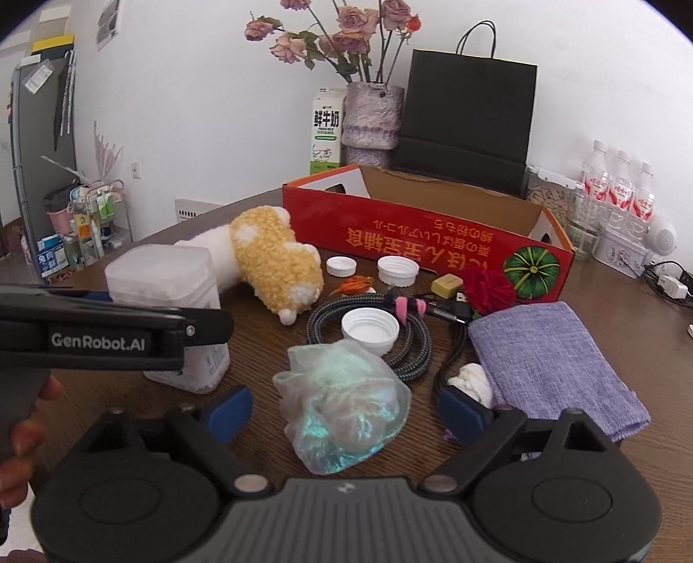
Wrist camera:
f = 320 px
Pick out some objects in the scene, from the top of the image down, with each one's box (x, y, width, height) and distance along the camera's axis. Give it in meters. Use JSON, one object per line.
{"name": "black paper bag", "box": [396, 22, 141, 174], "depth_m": 0.497}
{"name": "flower vase", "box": [342, 82, 63, 86], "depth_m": 0.577}
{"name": "milk carton", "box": [310, 88, 36, 87], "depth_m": 0.633}
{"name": "clear plastic bottle", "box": [584, 140, 25, 61], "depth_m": 0.454}
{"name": "red cardboard box", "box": [283, 166, 291, 136], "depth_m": 0.301}
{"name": "plush toy", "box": [177, 206, 147, 120], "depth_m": 0.245}
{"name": "white plastic lid", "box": [105, 245, 111, 62], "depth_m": 0.147}
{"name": "white plastic lid", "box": [326, 256, 31, 22], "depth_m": 0.312}
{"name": "white plastic lid", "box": [378, 256, 42, 31], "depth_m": 0.307}
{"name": "red rose", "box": [461, 265, 56, 51], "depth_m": 0.253}
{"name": "black braided hose", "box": [307, 293, 126, 90], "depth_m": 0.237}
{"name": "purple cloth", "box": [469, 302, 182, 140], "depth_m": 0.179}
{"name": "white plastic lid", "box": [342, 307, 58, 49], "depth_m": 0.223}
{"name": "iridescent plastic bag", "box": [273, 340, 138, 135], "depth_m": 0.133}

